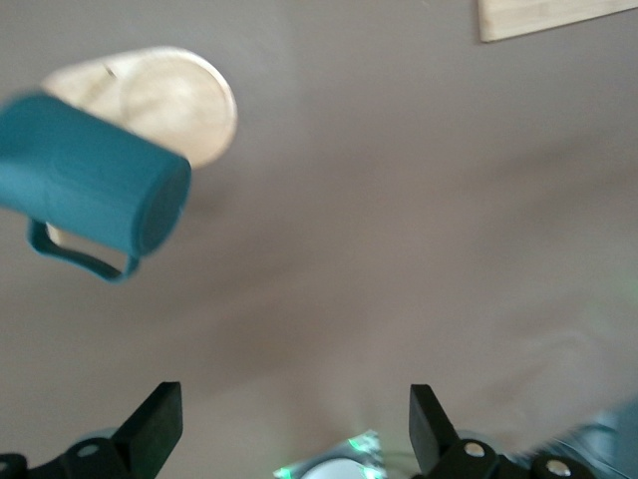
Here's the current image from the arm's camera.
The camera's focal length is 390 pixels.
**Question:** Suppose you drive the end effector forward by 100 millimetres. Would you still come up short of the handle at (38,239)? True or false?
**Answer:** True.

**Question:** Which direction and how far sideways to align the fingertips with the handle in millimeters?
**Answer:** Left by 207 millimetres.

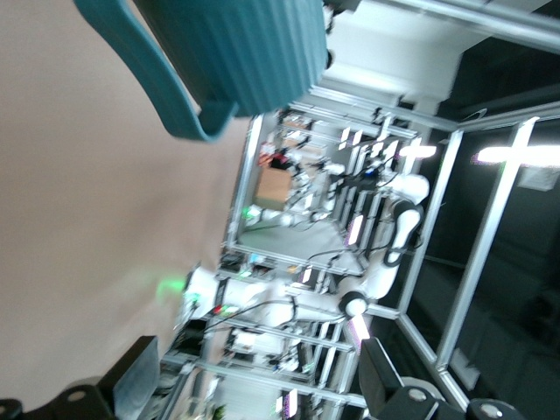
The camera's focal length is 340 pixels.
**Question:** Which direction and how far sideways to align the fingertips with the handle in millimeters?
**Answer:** Left by 46 millimetres.

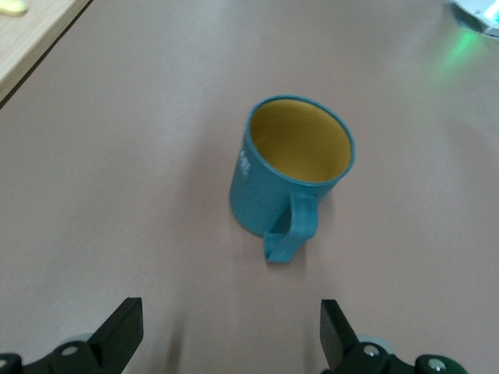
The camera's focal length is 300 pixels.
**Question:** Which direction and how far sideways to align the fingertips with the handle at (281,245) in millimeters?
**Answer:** Right by 31 millimetres.

